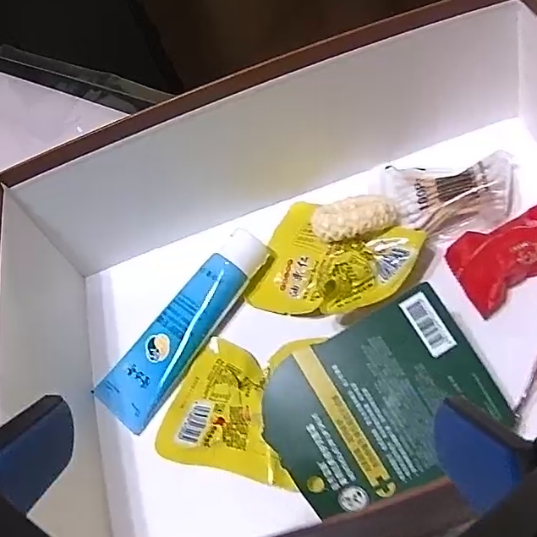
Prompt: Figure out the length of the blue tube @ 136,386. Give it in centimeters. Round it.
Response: 14

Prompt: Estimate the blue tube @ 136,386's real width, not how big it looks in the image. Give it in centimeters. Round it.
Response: 3

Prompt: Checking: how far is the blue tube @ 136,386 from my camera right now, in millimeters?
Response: 377

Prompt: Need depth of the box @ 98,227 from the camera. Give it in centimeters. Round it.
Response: 41

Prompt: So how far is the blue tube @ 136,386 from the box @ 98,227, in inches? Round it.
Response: 4

